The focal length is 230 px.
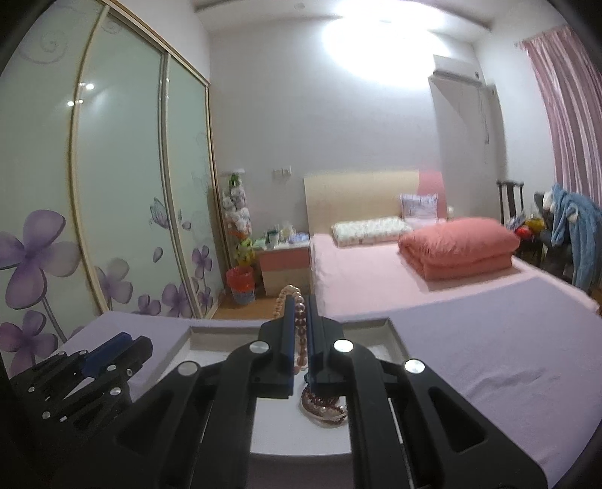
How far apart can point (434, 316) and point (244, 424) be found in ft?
1.291

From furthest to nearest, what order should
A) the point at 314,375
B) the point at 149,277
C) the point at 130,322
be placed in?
the point at 149,277, the point at 130,322, the point at 314,375

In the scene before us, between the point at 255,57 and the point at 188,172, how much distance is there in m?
1.503

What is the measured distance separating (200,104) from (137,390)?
2.315 m

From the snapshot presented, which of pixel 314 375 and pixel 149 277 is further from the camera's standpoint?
pixel 149 277

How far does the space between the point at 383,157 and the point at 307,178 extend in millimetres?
794

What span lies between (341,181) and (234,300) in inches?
58.47

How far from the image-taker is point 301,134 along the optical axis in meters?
2.045

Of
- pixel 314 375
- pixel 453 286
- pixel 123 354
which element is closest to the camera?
pixel 314 375

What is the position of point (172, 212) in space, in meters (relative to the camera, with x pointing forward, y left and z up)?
(1.380, 0.860, 0.220)

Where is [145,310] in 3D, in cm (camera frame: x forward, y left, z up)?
(102.4, 85.0, -35.5)

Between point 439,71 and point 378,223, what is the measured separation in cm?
195.4

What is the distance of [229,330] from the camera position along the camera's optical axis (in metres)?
0.337

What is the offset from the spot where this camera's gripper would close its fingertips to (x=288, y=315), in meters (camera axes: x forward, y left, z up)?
(-0.029, 0.006, 0.005)

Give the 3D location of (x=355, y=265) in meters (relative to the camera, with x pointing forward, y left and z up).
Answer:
(1.398, -0.340, -0.126)

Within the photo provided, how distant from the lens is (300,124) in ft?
6.627

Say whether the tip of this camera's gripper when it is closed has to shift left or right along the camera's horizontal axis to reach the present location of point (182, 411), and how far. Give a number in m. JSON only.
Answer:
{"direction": "left", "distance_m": 0.034}

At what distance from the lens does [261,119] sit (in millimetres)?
2016

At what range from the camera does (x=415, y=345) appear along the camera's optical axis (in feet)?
0.932

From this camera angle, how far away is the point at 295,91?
6.346ft

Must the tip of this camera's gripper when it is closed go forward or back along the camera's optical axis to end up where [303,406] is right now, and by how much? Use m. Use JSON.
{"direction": "forward", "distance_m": 0.083}

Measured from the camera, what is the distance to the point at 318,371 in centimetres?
7.0

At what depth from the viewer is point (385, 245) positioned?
1.686 m

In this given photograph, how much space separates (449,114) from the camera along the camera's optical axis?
189.2cm

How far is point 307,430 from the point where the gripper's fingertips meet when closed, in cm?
16.3

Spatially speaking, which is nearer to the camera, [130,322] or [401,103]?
[130,322]
